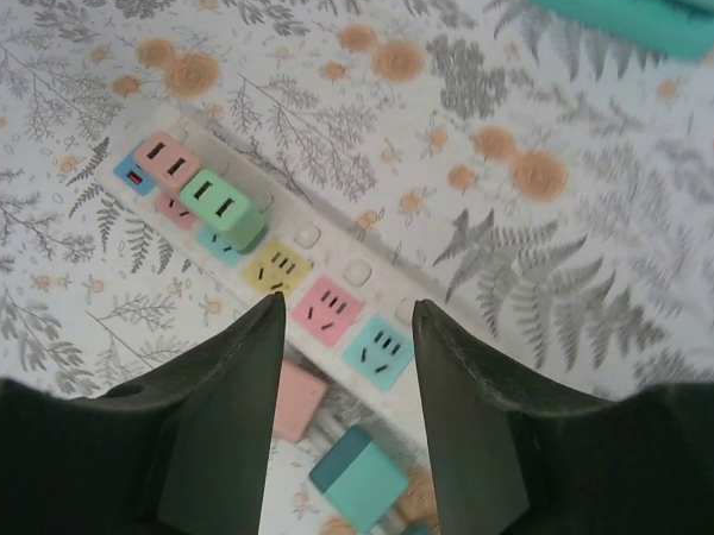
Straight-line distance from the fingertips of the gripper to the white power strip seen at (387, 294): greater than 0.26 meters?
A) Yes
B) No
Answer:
B)
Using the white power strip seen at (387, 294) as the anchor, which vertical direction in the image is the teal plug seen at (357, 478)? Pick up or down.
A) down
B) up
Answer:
A)
